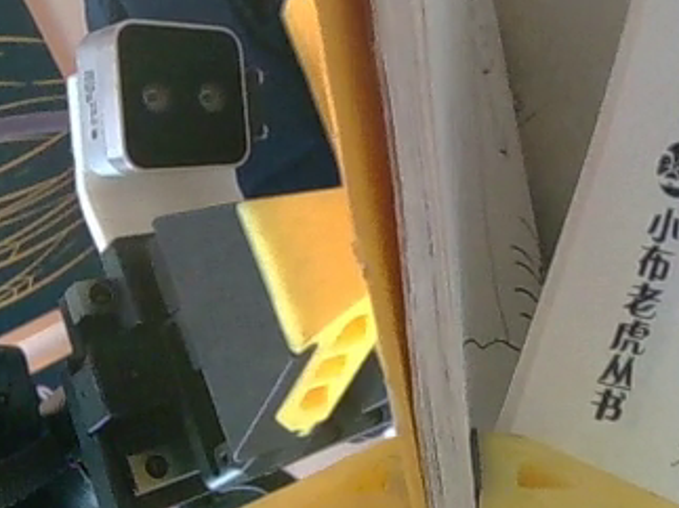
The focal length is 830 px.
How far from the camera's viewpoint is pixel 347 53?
64 mm

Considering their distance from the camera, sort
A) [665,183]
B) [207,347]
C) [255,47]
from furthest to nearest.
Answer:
[255,47]
[207,347]
[665,183]

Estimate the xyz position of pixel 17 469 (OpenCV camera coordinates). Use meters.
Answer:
(-0.092, 0.061, 0.257)

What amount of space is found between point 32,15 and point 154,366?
28.08 inches

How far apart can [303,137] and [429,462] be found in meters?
0.295

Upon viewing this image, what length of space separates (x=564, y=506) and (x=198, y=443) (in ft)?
0.496

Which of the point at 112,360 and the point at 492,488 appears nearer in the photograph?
the point at 492,488

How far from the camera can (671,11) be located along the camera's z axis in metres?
0.098

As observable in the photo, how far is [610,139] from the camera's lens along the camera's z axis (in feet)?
0.320

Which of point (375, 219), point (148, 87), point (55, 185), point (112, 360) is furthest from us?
point (55, 185)

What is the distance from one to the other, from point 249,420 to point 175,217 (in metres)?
0.048

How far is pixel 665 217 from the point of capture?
0.104 meters

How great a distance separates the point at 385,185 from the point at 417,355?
0.014 m

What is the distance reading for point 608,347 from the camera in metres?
0.102

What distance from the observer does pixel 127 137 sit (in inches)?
9.17

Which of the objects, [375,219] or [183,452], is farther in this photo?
[183,452]

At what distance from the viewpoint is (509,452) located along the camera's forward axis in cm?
8.5

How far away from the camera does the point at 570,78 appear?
0.543 ft

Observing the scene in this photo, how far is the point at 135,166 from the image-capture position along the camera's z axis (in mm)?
235

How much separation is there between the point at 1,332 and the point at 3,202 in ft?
0.397

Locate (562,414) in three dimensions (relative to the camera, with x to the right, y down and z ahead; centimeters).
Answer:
(2.7, 1.9, 10.0)

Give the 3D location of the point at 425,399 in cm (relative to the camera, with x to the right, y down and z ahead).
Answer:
(0.7, 1.2, 7.0)

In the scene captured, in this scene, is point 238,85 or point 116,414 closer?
point 116,414
